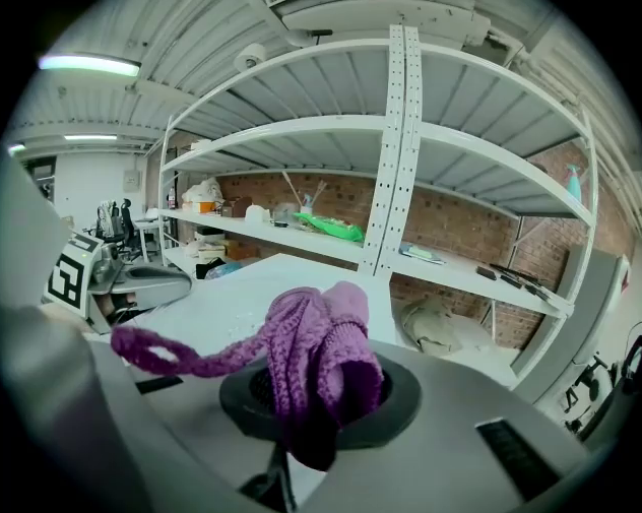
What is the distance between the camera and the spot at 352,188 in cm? Maybe 105.2 cm.
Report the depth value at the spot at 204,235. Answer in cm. About 132.6 cm.
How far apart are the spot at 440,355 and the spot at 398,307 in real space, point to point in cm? Around 40.9 cm, point to point.
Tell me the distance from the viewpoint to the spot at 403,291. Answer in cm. The camera is 109.3 cm from the spot at 403,291.
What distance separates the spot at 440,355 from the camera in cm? 53.3 cm or so.
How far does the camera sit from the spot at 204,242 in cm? Roughly 131.9 cm from the viewpoint.
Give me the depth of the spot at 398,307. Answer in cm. The depth is 91.7 cm.
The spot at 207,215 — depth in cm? Approximately 74.8 cm.
